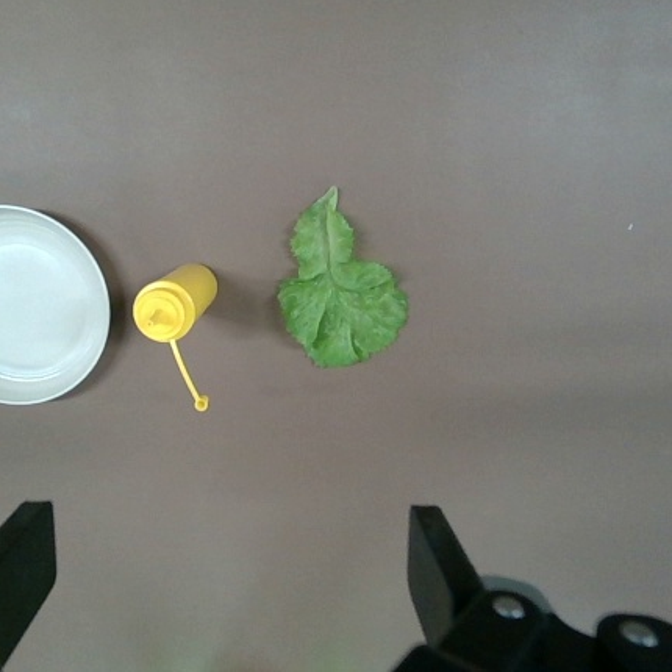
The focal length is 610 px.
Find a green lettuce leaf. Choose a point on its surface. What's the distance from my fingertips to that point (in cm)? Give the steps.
Where the fingertips would meet: at (237, 519), depth ≈ 16.4 cm
Green lettuce leaf: at (338, 297), depth ≈ 57.5 cm
Ahead = object depth − fingertip depth = 57.5 − 16.4 = 41.1 cm
Right of the fingertips ≈ 6.9 cm
Down from the fingertips ≈ -6.1 cm
Total distance = √(ahead² + right² + down²) = √(41.1² + 6.9² + (-6.1)²) = 42.1 cm
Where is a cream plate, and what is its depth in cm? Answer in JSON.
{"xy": [11, 303], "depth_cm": 60.3}
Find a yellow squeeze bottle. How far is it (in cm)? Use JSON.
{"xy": [177, 303], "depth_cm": 44.6}
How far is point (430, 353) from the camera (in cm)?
59.9
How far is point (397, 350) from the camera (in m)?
0.60
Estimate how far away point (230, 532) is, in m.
0.64
